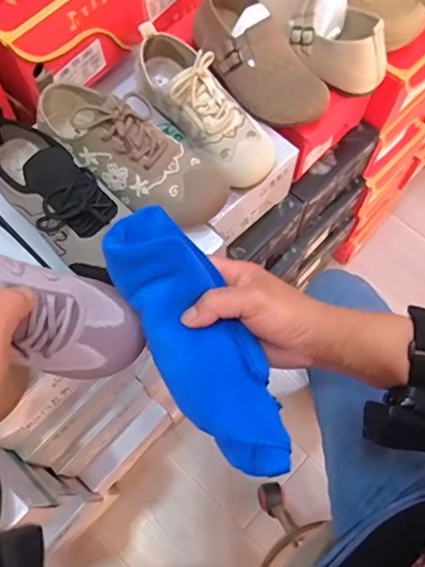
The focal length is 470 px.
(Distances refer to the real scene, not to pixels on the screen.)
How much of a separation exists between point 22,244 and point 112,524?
63.8cm

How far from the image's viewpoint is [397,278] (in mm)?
1164

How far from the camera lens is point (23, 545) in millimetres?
258

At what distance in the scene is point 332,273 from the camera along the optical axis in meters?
0.657

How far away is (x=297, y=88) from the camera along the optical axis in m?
0.603

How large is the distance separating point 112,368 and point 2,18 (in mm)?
396

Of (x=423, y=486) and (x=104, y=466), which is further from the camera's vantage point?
(x=104, y=466)

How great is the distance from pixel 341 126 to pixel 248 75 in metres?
0.181

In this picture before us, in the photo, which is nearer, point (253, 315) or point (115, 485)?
point (253, 315)

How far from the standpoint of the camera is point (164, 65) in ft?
2.128

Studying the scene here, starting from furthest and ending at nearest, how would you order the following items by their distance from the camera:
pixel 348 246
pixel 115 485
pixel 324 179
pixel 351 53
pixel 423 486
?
pixel 348 246, pixel 115 485, pixel 324 179, pixel 351 53, pixel 423 486

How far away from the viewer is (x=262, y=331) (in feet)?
1.122

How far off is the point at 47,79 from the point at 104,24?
0.118 metres

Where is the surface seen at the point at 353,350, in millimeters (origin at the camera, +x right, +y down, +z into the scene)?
(104, 50, 348)

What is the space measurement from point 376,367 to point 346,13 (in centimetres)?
51.6

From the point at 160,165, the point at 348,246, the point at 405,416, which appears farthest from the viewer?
the point at 348,246

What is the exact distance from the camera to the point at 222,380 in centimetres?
34.6

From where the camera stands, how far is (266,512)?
2.880 feet

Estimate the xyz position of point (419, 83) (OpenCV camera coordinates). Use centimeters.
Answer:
(30.9, -29.6, 73.6)

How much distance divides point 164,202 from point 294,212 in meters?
0.268

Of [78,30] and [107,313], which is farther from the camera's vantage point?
[78,30]

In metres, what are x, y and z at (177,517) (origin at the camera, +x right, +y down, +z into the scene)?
(-0.071, 0.468, 0.911)

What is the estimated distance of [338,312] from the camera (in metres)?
0.356
